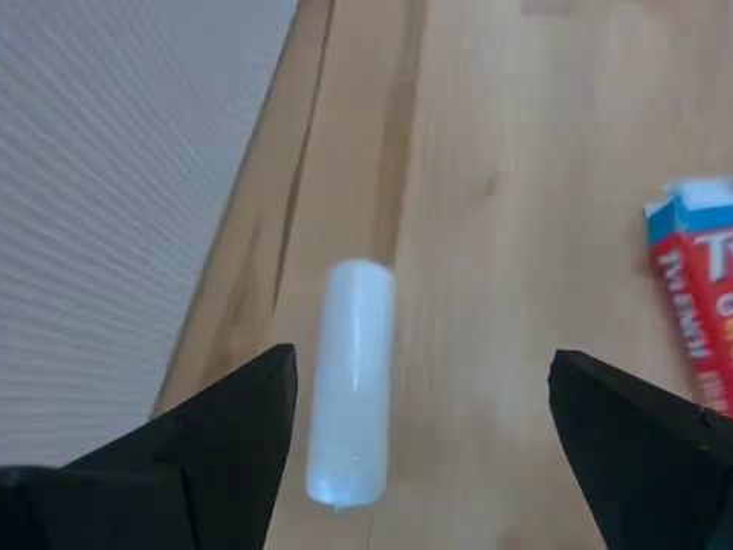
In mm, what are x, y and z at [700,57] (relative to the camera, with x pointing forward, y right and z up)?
(231, 159, 104)

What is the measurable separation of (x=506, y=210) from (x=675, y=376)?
0.094 m

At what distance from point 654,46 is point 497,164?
10.2 cm

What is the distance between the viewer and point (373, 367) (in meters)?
0.188

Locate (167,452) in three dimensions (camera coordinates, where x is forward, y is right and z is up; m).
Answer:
(0.061, -0.025, -0.022)

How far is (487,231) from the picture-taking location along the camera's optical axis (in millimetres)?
214

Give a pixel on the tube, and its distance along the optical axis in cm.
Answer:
(350, 381), 18.4 cm

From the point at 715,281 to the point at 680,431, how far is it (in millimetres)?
129

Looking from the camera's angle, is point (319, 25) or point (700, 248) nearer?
point (700, 248)

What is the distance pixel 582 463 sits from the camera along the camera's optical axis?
0.296 ft

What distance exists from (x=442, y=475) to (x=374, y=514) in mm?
28

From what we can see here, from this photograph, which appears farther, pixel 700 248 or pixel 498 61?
pixel 498 61

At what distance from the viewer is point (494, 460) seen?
0.182 metres

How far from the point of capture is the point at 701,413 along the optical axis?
7.2 cm

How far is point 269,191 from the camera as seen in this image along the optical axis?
9.00 inches

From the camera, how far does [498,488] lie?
0.179 m

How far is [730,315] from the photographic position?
163mm
